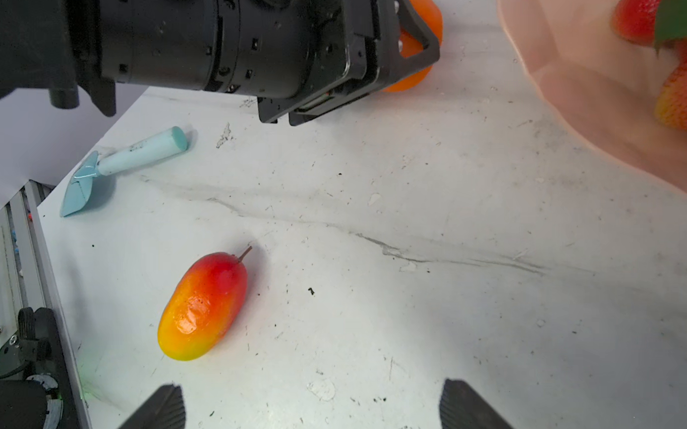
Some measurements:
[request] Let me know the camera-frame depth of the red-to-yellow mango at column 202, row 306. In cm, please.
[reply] 22.3 cm
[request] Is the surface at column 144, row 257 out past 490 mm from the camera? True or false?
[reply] false
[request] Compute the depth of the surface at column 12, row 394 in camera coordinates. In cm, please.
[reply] 23.4 cm
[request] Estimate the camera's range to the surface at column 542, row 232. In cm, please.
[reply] 21.7 cm
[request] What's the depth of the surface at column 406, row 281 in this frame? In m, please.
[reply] 0.230 m
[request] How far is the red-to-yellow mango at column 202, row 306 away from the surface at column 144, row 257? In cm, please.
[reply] 13.0 cm
